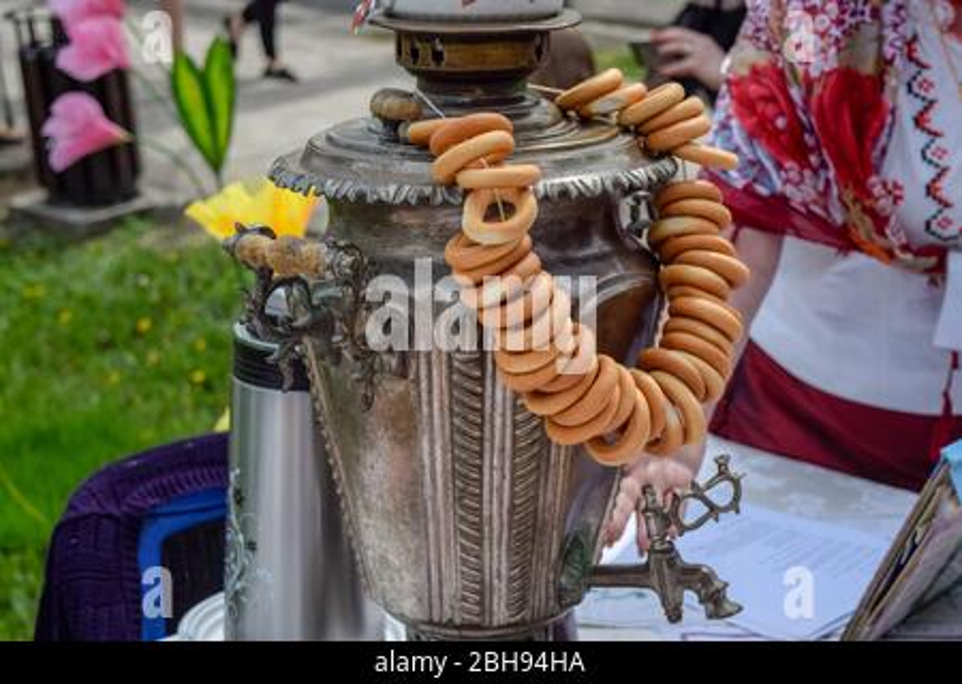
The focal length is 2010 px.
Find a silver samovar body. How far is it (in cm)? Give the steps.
Location: (452, 409)
Opposite edges: (460, 635), (473, 24)
Size in pixels = √((473 - 460)² + (635 - 24)²) = 611 px
Actual size ≈ 40.0 cm
Distance from the camera = focal length · actual size / size in pixels = 2010 · 40.0 / 611 = 131.6 cm
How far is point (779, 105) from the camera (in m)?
1.770
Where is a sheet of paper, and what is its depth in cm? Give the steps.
Location: (768, 573)
Opposite edges: (588, 597), (879, 561)
Size in pixels = √((879 - 588)² + (597 - 561)²) = 293 px
Actual size ≈ 24.6 cm
Distance from the camera = focal length · actual size / size in pixels = 2010 · 24.6 / 293 = 168.8 cm
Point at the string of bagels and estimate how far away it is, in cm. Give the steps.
Location: (544, 308)
Opposite edges: (501, 116), (668, 454)
Size in pixels = √((668 - 501)² + (454 - 116)²) = 377 px
Actual size ≈ 23.5 cm
Distance from the camera = focal length · actual size / size in pixels = 2010 · 23.5 / 377 = 125.3 cm
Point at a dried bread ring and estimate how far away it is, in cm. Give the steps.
Location: (467, 129)
Opposite edges: (428, 144), (507, 118)
Size in pixels = √((507 - 428)² + (144 - 118)²) = 83 px
Actual size ≈ 5.1 cm
Distance from the camera = focal length · actual size / size in pixels = 2010 · 5.1 / 83 = 123.5 cm
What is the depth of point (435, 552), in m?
1.362
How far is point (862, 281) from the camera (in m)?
1.877
